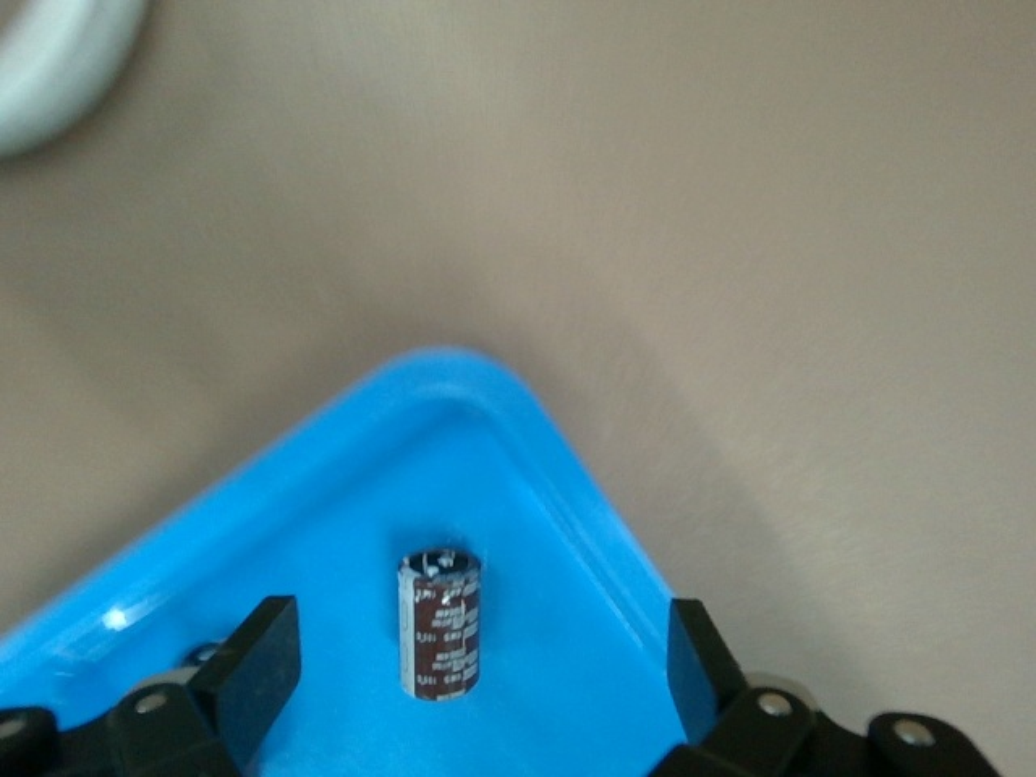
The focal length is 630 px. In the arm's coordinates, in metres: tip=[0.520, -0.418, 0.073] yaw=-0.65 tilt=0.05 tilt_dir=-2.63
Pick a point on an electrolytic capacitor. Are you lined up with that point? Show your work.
Electrolytic capacitor: at (441, 581)
Going straight down, the gripper lands at: (500, 532)
Error right in the picture ~ -0.021 m
Error up in the picture ~ -0.012 m
Picture right, in the arm's axes = (cos(yaw), sin(yaw)) = (cos(-0.65), sin(-0.65)) = (0.796, -0.605)
Picture up, in the arm's axes = (-sin(yaw), cos(yaw)) = (0.605, 0.796)
Move = error right * picture right + error up * picture up = -0.021 * (0.796, -0.605) + (-0.012) * (0.605, 0.796) = (-0.024, 0.003) m
New position = tip + move = (0.520, -0.418) + (-0.024, 0.003) = (0.496, -0.415) m
Length of the move = sqrt((-0.024)**2 + 0.003**2) = 0.024 m
Lined up (within 0.02 m)? 0.024 >= 0.02, so no
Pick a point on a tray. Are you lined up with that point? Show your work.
Tray: at (437, 454)
Going straight down, the gripper lands at: (500, 532)
Error right in the picture ~ -0.022 m
Error up in the picture ~ 0.031 m
Picture right, in the arm's axes = (cos(yaw), sin(yaw)) = (cos(-0.65), sin(-0.65)) = (0.796, -0.605)
Picture up, in the arm's axes = (-sin(yaw), cos(yaw)) = (0.605, 0.796)
Move = error right * picture right + error up * picture up = -0.022 * (0.796, -0.605) + 0.031 * (0.605, 0.796) = (0.001, 0.038) m
New position = tip + move = (0.520, -0.418) + (0.001, 0.038) = (0.521, -0.380) m
Length of the move = sqrt(0.001**2 + 0.038**2) = 0.038 m
Lined up (within 0.02 m)? 0.038 >= 0.02, so no
